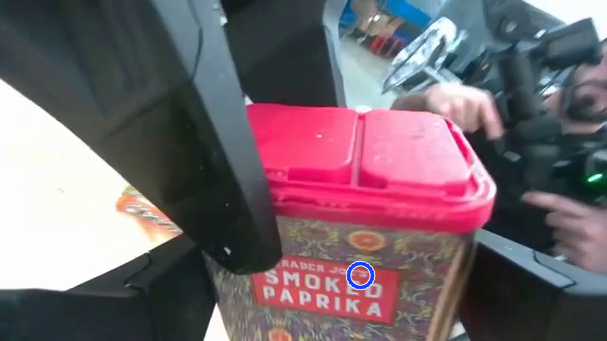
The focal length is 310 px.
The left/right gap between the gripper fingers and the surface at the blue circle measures 3 millimeters right.
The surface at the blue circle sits 74 millimeters from the camera.
